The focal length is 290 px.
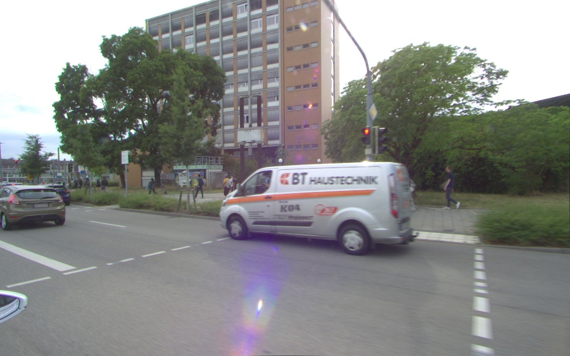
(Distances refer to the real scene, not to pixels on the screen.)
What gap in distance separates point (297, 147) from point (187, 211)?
141ft

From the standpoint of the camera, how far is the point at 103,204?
1953 centimetres

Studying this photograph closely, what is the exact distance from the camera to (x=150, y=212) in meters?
15.0

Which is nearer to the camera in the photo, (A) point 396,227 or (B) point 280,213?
(A) point 396,227

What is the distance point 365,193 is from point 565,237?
4677mm

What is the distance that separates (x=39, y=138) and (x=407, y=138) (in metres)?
40.6

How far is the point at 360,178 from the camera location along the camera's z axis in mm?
6225

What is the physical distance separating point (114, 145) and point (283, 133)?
3004 centimetres

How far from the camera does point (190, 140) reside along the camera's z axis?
45.3ft

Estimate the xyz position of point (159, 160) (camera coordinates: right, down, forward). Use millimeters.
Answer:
(-14966, -2664, 34617)

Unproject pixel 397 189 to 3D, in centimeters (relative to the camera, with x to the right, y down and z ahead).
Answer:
(227, 11, 587)

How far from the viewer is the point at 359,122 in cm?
1287

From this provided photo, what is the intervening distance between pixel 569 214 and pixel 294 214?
6.35 metres

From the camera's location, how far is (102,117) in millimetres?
36539

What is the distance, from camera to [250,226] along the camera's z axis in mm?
7668

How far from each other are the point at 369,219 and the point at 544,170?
17937 millimetres

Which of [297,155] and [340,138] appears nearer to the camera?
[340,138]

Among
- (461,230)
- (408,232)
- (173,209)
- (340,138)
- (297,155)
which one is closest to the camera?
(408,232)

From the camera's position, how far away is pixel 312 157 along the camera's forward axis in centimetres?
5429

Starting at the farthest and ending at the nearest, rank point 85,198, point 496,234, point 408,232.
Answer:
point 85,198
point 496,234
point 408,232

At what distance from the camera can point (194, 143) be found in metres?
13.9

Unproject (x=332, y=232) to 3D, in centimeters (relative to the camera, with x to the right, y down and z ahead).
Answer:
(105, 104, 650)

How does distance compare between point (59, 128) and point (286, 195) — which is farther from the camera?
point (59, 128)
